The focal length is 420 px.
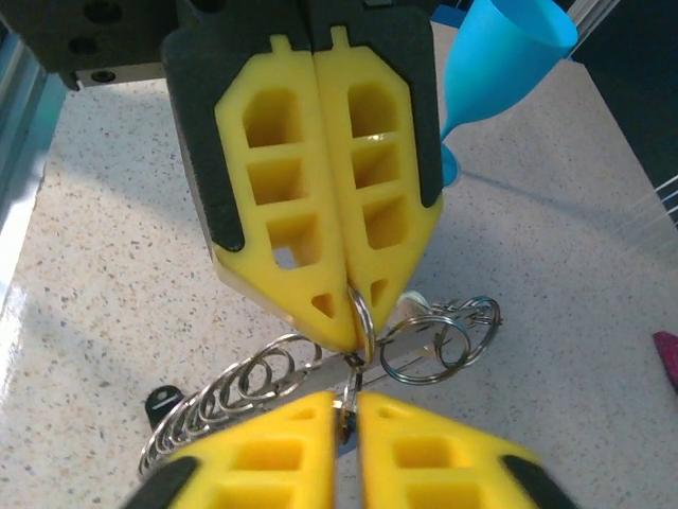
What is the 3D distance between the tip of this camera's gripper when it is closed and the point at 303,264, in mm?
35

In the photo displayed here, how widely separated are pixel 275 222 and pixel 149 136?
0.318 m

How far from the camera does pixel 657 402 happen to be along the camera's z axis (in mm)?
381

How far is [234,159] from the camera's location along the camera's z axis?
7.5cm

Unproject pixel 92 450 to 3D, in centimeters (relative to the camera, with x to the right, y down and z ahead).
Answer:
(-14.0, 10.8, 23.1)

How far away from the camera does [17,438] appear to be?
22.3 cm

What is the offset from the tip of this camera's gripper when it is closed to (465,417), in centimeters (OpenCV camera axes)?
(9.4, 8.6, 22.1)

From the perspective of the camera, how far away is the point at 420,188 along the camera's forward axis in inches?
3.55

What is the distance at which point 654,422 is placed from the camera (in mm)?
369

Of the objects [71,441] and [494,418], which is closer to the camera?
[71,441]

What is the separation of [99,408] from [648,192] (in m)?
0.668

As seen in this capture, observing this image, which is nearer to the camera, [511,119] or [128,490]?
[128,490]

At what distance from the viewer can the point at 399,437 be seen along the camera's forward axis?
7.1 cm

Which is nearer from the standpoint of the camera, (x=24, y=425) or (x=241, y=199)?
(x=241, y=199)

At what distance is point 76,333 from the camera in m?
0.257

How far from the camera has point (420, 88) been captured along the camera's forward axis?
8.5cm

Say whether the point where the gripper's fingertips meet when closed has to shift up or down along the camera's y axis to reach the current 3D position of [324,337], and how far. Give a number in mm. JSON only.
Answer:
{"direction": "up", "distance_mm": 18}

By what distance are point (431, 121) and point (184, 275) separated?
0.823ft

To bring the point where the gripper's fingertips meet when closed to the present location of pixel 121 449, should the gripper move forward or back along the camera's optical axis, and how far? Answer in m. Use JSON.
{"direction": "forward", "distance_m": 0.143}

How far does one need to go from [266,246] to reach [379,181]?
0.030 meters

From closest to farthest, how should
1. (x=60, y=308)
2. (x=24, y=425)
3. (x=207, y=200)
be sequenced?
(x=207, y=200), (x=24, y=425), (x=60, y=308)

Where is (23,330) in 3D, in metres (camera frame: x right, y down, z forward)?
(-0.192, 0.043, 0.249)

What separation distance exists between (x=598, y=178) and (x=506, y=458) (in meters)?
0.579

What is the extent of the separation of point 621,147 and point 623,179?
74 mm

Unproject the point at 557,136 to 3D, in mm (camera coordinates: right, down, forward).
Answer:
(292, -164, 553)

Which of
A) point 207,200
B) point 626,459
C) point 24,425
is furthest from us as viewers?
point 626,459

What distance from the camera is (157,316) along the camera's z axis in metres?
0.278
